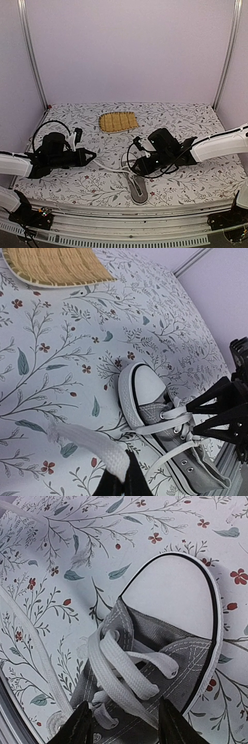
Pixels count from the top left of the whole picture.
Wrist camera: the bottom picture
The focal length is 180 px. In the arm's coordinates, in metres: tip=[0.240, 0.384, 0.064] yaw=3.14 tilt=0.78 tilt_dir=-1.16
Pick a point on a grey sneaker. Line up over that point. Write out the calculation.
Grey sneaker: pixel (169, 650)
Spot straight below the gripper: (125, 708)
Offset right in the picture ≈ 0.026 m
Offset up in the picture ≈ 0.033 m
Picture right, in the arm's axes = (cos(yaw), sin(yaw)) = (cos(3.14), sin(3.14)) = (-1.000, 0.002)
Picture up, in the arm's axes = (-sin(yaw), cos(yaw)) = (-0.002, -1.000)
Move = offset right * picture right + offset up * picture up = 0.026 * (-1.000, 0.002) + 0.033 * (-0.002, -1.000) = (-0.026, -0.033) m
New position = tip + move = (0.240, 0.384) + (-0.026, -0.033) = (0.214, 0.351) m
Distance to move = sqrt((-0.026)^2 + (-0.033)^2) = 0.042 m
Lined up before the move (within 0.02 m)? 0.042 >= 0.02, so no
